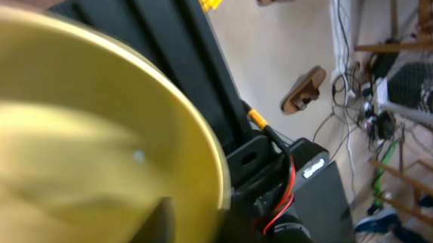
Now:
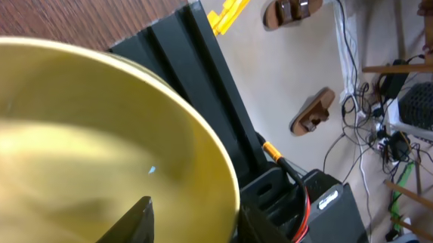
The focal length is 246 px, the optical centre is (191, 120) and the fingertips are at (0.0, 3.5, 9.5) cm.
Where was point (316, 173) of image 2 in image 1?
[302, 141]
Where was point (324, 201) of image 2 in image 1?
[309, 170]
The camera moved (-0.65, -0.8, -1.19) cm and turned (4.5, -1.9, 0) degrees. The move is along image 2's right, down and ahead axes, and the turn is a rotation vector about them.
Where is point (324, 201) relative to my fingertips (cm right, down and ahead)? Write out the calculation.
In image 1: (309, 170)
Lens distortion: small
Without the rotation = (309, 170) rotated by (-4.5, 1.9, 0) degrees = (322, 192)
Shift in y = 192 − 201 = -9 px, too small to triangulate
Depth by eye ≈ 13.7 cm
Right of the camera = (x − centre x) × depth ÷ focal length = (324 − 191) × 13.7 ÷ 246 = 7.4 cm
Down from the camera = (y − centre y) × depth ÷ focal length = (201 − 120) × 13.7 ÷ 246 = 4.5 cm
Offset = (right, down, depth) − fingertips = (7.4, 4.5, 13.7) − (0.0, 3.5, 9.5) = (7.4, 1.0, 4.2) cm
Would the fingertips close on that exact spot? no
